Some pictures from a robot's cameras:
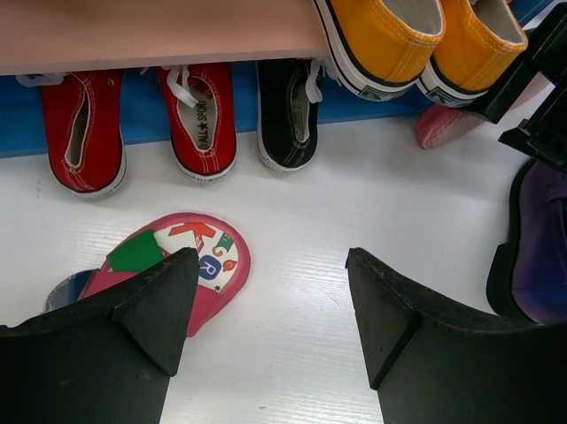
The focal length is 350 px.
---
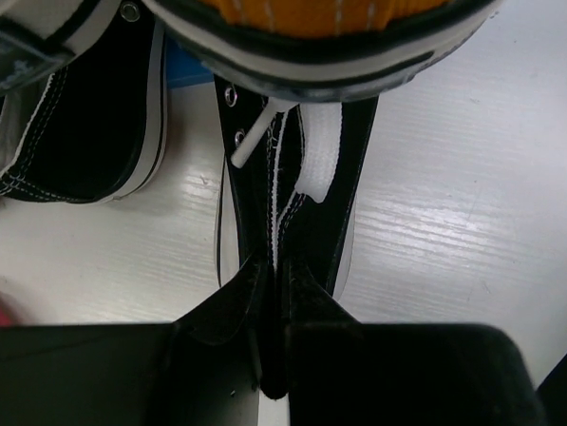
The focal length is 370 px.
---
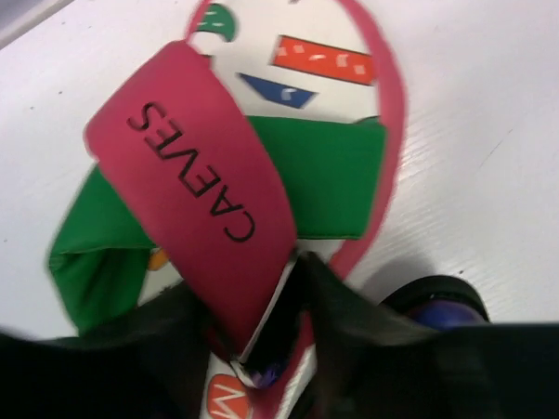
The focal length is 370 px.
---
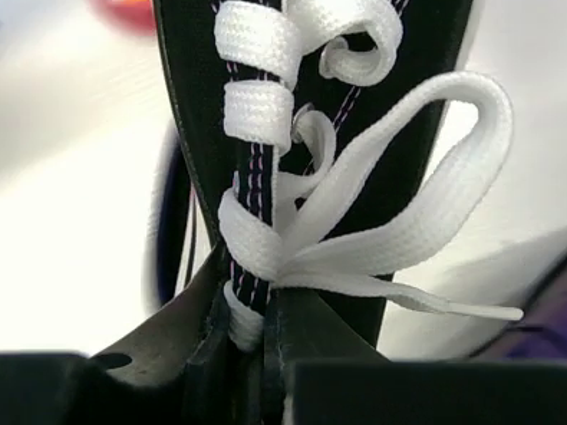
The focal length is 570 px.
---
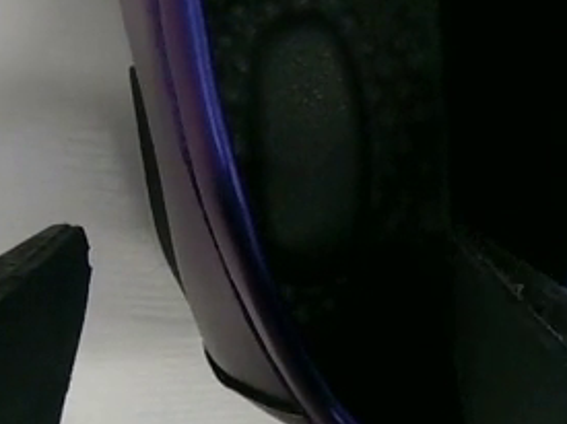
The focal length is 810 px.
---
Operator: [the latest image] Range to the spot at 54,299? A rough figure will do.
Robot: 5 inches
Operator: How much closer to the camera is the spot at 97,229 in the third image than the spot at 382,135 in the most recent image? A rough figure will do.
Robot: 3 inches
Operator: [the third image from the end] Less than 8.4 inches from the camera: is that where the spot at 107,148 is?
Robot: yes
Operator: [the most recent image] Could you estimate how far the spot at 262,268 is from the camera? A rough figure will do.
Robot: 6 inches
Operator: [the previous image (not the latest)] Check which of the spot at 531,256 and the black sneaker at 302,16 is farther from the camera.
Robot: the spot at 531,256
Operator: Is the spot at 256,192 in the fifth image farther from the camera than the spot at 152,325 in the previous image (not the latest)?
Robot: yes
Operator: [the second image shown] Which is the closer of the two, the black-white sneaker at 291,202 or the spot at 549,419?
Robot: the black-white sneaker at 291,202
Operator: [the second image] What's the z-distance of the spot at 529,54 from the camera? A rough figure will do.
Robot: 8 inches
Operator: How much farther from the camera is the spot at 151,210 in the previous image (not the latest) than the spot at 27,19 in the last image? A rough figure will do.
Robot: 7 inches
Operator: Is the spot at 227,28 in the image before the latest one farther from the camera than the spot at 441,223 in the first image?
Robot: no
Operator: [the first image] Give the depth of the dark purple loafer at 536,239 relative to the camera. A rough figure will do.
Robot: 15 inches
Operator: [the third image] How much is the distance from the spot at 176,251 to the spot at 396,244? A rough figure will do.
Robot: 5 inches
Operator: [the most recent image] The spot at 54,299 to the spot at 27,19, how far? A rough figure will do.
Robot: 4 inches
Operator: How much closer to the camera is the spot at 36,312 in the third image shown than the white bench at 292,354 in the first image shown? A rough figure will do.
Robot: 6 inches
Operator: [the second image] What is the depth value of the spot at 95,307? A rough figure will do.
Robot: 9 inches
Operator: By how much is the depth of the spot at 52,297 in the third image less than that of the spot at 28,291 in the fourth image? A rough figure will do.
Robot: 7 inches
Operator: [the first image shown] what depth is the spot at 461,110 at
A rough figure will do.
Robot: 14 inches
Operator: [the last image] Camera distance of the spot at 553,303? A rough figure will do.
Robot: 4 inches
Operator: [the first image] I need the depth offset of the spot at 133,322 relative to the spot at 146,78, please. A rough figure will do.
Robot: -11 inches
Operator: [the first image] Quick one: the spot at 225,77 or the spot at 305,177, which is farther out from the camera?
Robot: the spot at 305,177
